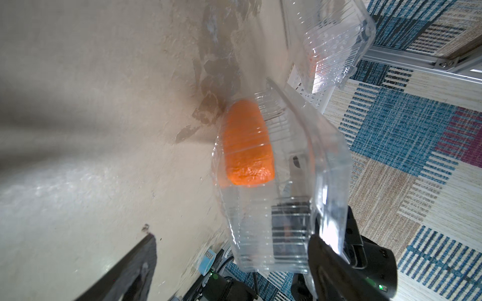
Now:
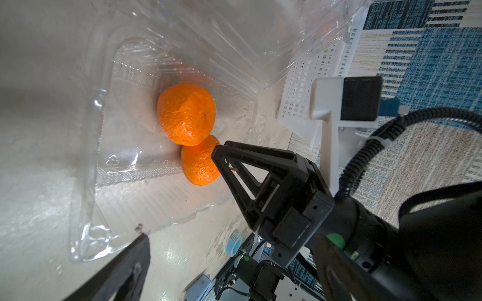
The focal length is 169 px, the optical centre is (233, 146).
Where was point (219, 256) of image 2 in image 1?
[191, 275]
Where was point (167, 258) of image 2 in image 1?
hidden
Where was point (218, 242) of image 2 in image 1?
[195, 260]
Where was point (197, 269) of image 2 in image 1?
[171, 290]
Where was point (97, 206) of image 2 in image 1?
[100, 223]
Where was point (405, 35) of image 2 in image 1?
[367, 88]
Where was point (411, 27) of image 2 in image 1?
[372, 83]
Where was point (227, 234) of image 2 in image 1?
[203, 251]
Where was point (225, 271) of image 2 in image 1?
[193, 291]
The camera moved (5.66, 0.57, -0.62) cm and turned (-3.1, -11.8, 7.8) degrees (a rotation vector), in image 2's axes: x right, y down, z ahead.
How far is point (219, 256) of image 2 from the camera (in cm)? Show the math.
In image 1: (191, 275)
Lens distortion: small, but non-square pixels can throw off triangulation
Depth by eye ≈ 39.7 cm
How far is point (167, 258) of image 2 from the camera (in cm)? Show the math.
In image 1: hidden, so can't triangulate
Depth by eye ≈ 24.4 cm
